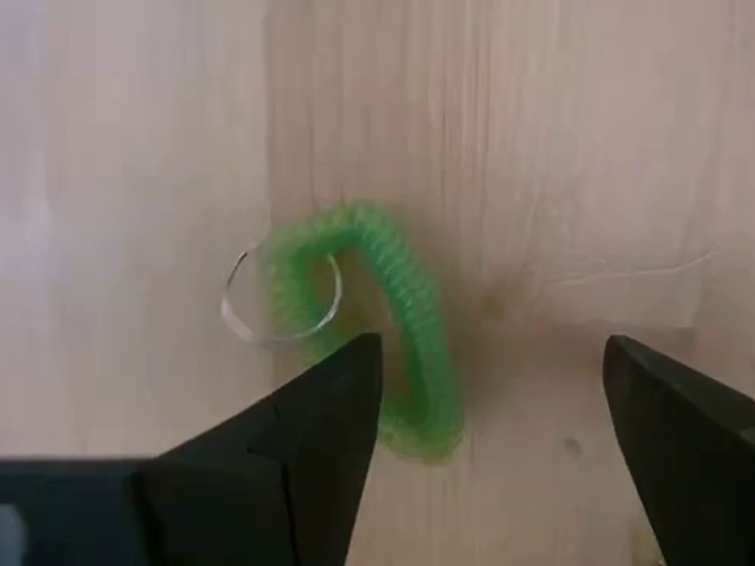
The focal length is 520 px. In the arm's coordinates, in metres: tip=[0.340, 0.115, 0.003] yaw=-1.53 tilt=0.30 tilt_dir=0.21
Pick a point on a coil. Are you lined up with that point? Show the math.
Coil: at (423, 400)
Spot straight below the gripper: (496, 364)
Offset right in the image ~ -0.016 m
Offset up in the image ~ -0.007 m
Image right, in the arm's axes = (cos(yaw), sin(yaw)) = (cos(-1.53), sin(-1.53)) = (0.041, -0.999)
Image up, in the arm's axes = (-sin(yaw), cos(yaw)) = (0.999, 0.041)
Move = offset right * image right + offset up * image up = -0.016 * (0.041, -0.999) + (-0.007) * (0.999, 0.041) = (-0.008, 0.016) m
Goal = tip + move = (0.340, 0.115) + (-0.008, 0.016) = (0.332, 0.131) m
Length of the move = sqrt((-0.008)**2 + 0.016**2) = 0.018 m
Lined up (within 0.02 m)? 0.018 < 0.02, so yes
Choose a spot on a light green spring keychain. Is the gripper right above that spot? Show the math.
Light green spring keychain: at (416, 340)
Spot straight below the gripper: (496, 364)
Offset right in the image ~ -0.018 m
Offset up in the image ~ 0.006 m
Image right, in the arm's axes = (cos(yaw), sin(yaw)) = (cos(-1.53), sin(-1.53)) = (0.041, -0.999)
Image up, in the arm's axes = (-sin(yaw), cos(yaw)) = (0.999, 0.041)
Move = offset right * image right + offset up * image up = -0.018 * (0.041, -0.999) + 0.006 * (0.999, 0.041) = (0.005, 0.018) m
Goal = tip + move = (0.340, 0.115) + (0.005, 0.018) = (0.345, 0.133) m
Length of the move = sqrt(0.005**2 + 0.018**2) = 0.019 m
Lined up (within 0.02 m)? 0.019 < 0.02, so yes
